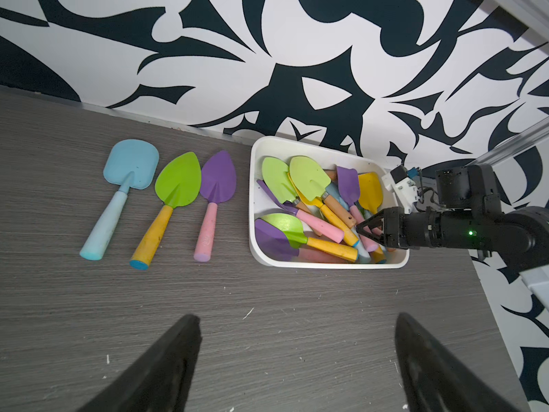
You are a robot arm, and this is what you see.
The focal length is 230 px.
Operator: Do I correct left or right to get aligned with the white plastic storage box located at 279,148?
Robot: Left.
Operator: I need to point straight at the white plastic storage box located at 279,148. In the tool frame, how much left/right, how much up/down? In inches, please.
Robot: 1.0in to the left, then 1.7in down.
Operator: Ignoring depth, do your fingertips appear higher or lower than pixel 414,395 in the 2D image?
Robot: Higher.
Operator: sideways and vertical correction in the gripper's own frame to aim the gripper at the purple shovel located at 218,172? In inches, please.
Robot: 5.8in to the left, then 3.0in down.
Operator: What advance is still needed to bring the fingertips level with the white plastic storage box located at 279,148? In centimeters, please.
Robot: Around 41.7cm.
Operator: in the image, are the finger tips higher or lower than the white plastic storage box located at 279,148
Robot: Lower.
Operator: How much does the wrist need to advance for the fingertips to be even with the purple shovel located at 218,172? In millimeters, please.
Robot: Around 373mm.
